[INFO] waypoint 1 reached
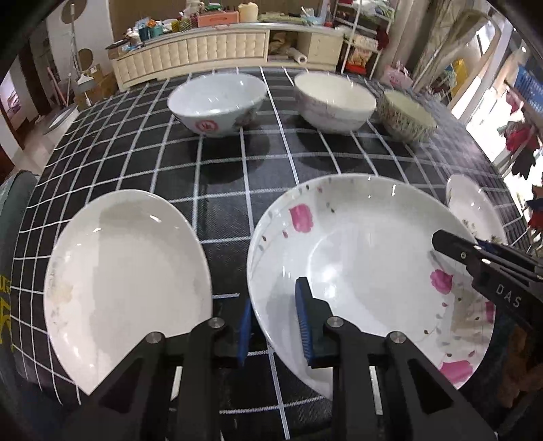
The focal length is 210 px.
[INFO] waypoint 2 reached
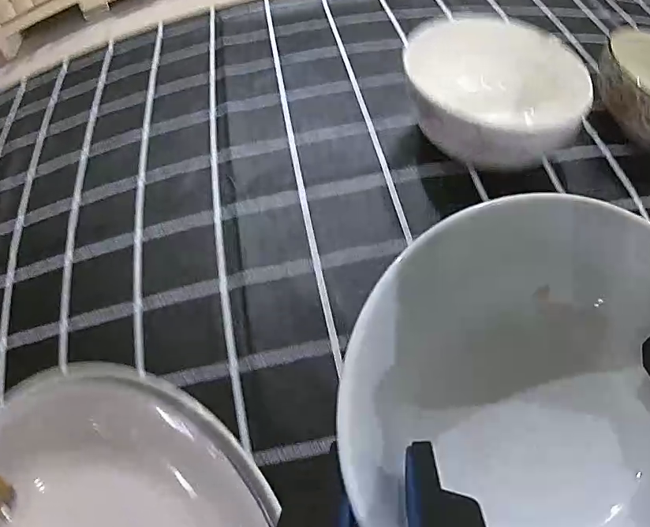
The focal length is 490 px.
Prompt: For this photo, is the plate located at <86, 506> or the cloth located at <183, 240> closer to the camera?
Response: The plate is the nearer one.

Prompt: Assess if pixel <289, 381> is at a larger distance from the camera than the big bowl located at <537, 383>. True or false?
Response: True

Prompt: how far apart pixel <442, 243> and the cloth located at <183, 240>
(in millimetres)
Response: I get 186 mm.

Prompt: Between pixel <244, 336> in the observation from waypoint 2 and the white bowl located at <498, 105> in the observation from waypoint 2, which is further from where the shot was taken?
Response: My answer is the white bowl located at <498, 105> in the observation from waypoint 2.

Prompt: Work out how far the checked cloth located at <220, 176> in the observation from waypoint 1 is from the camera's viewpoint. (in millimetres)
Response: It's 201 mm away.

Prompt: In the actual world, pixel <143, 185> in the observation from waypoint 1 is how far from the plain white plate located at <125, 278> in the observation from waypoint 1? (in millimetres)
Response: Looks like 104 mm.

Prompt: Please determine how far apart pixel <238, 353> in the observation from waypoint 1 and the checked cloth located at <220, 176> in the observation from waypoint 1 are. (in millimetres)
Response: ~173 mm

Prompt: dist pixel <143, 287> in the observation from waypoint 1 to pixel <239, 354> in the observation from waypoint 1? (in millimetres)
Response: roughly 118 mm

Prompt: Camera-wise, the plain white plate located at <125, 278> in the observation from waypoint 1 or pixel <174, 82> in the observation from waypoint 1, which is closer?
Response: It's the plain white plate located at <125, 278> in the observation from waypoint 1.

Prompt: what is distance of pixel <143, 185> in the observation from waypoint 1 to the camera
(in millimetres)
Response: Somewhere near 190 mm.

